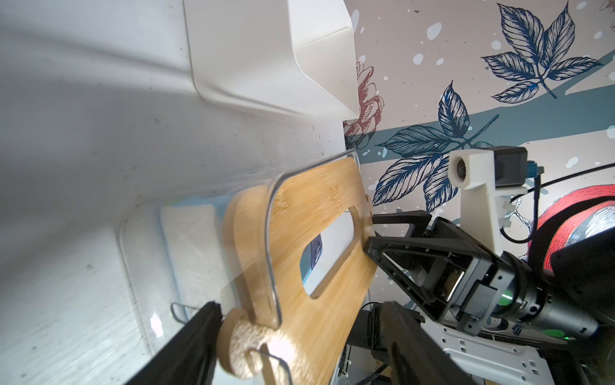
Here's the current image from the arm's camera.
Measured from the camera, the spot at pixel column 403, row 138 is 61.4cm away.
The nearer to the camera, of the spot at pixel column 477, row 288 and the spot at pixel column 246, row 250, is the spot at pixel column 246, row 250.
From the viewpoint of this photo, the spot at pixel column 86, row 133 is 11.6cm away.
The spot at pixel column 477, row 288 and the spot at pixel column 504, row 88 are 55.1cm apart.
